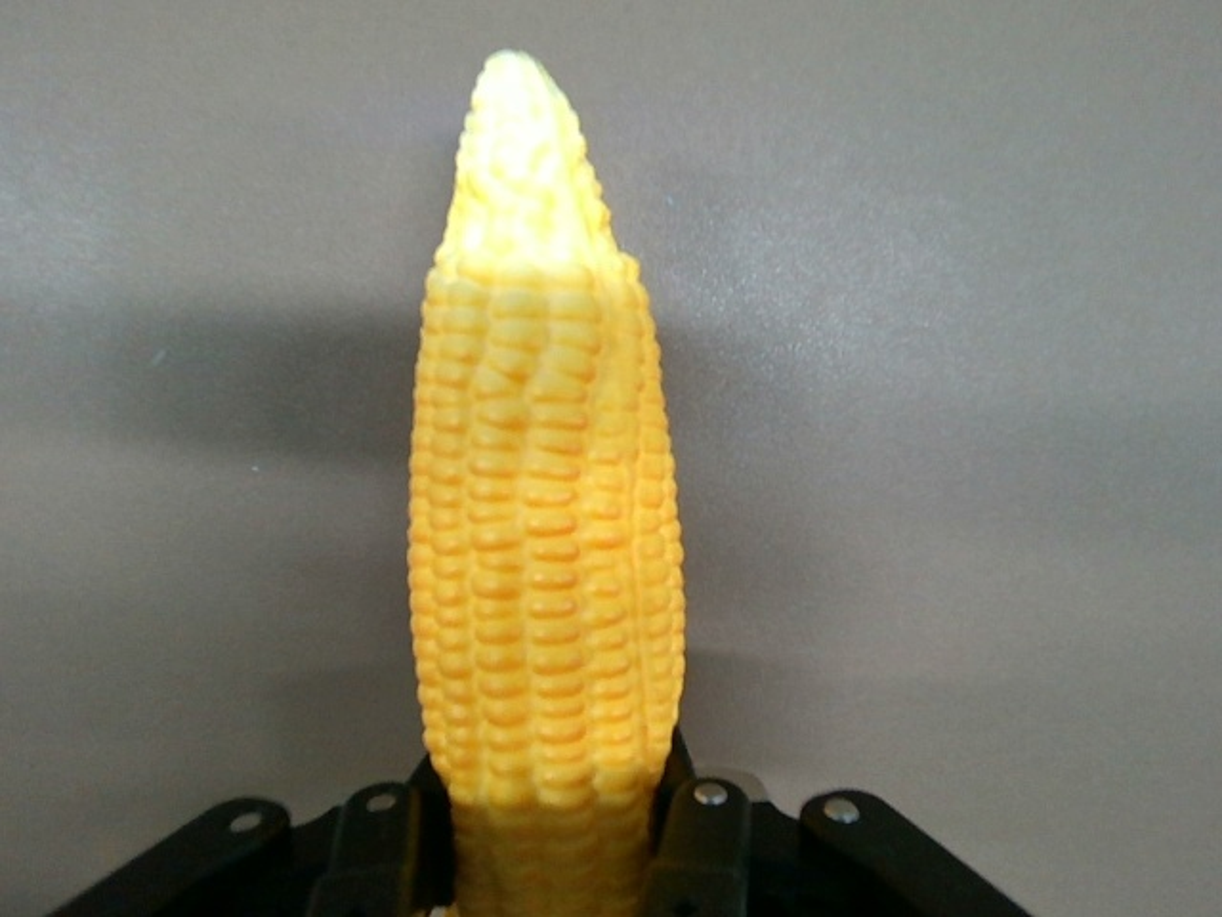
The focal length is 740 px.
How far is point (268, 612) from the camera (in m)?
0.17
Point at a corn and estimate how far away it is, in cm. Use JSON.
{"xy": [545, 581], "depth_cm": 10.5}
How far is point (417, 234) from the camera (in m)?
0.15
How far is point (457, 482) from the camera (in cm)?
10.5
